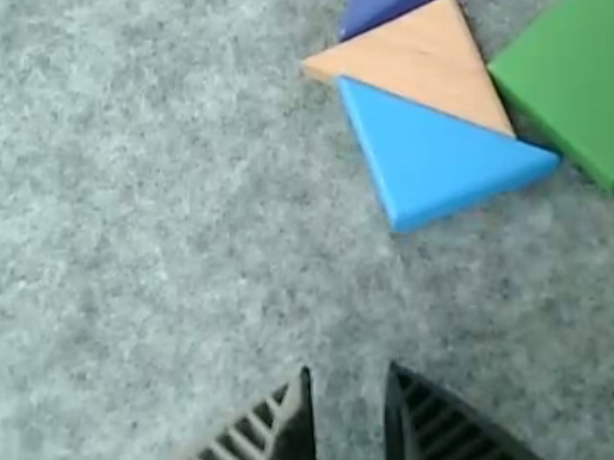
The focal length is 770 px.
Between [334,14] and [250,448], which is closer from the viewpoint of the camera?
[250,448]

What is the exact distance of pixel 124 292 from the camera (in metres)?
0.165

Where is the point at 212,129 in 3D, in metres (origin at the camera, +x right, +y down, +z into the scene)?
(-0.020, -0.022, 0.170)

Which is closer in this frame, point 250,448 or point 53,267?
point 250,448

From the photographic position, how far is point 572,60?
0.475ft

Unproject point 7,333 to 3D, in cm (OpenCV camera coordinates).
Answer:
(-6.3, 2.2, 16.9)

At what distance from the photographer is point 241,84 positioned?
0.171m

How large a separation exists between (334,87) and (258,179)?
0.025m

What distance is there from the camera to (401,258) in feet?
0.500

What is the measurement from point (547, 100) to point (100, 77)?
9.9cm

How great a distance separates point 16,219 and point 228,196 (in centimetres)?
4.8

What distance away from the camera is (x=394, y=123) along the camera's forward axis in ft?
0.499

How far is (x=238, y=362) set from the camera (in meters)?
0.156

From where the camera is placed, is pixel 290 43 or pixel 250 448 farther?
pixel 290 43

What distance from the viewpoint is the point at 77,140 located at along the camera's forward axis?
17.8 cm

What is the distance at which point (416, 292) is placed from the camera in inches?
5.91

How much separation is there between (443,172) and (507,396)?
4.4 cm
